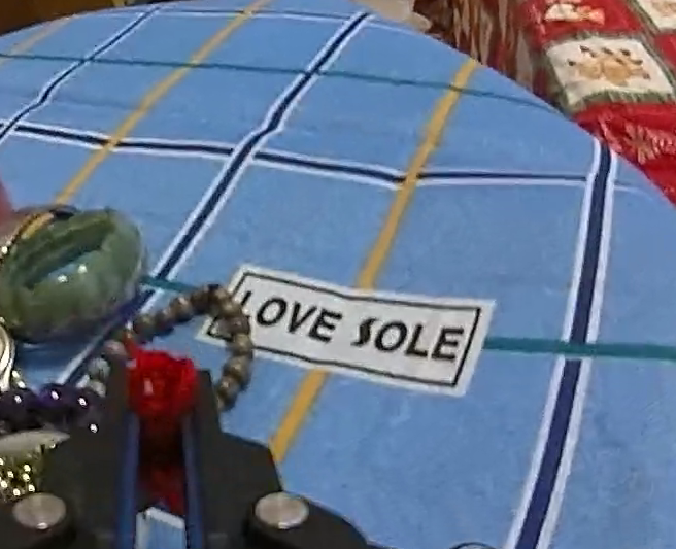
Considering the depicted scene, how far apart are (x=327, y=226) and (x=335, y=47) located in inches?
5.85

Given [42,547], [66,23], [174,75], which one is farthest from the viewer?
[66,23]

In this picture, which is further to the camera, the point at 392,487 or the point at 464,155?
the point at 464,155

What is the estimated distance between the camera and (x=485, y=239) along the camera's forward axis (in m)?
0.223

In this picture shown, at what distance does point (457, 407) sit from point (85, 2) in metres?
1.394

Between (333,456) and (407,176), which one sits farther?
(407,176)

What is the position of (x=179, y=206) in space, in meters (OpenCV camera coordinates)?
(-0.068, -0.029, 0.264)

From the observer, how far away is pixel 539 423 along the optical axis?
6.63 inches

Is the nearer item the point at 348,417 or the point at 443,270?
the point at 348,417

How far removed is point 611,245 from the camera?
20.0 centimetres

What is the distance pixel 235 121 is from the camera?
302 millimetres

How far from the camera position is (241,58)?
0.348 meters

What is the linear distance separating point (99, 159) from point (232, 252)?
10.6 cm

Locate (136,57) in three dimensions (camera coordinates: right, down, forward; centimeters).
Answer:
(-12.2, -13.7, 36.4)

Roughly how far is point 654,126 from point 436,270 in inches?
7.43

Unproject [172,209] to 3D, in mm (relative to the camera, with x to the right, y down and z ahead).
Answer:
(-71, -28, 264)

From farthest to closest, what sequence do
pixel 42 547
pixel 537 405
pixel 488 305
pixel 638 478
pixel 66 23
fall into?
1. pixel 66 23
2. pixel 488 305
3. pixel 537 405
4. pixel 638 478
5. pixel 42 547

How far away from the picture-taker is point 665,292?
183 millimetres

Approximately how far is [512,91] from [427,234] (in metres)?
0.121

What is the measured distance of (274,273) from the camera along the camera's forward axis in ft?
0.763

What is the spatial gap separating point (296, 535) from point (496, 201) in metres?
0.179

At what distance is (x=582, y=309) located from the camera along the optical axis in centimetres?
18.9

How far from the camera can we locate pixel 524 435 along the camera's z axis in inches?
6.60
